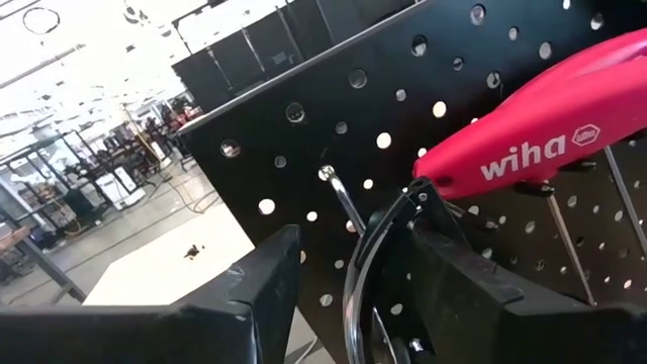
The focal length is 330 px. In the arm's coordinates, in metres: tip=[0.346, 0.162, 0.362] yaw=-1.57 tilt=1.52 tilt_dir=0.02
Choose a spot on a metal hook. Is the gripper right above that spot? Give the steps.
Metal hook: pixel (345, 197)
Going straight down, the gripper lands at: (363, 255)
Offset right in the image ≈ 0.000 m
Offset up in the image ≈ 0.024 m
Image right, in the arm's axes = (cos(yaw), sin(yaw)) = (cos(-1.57), sin(-1.57)) = (0.001, -1.000)
Image up, in the arm's axes = (-sin(yaw), cos(yaw)) = (1.000, 0.001)
Move = offset right × image right + offset up × image up = 0.000 × (0.001, -1.000) + 0.024 × (1.000, 0.001) = (0.024, 0.000) m
New position = tip + move = (0.346, 0.162) + (0.024, 0.000) = (0.370, 0.162) m
Distance to move = √(0.024² + 0.000²) = 0.024 m
Lined up (within 0.02 m)? 0.024 ≥ 0.02, so no
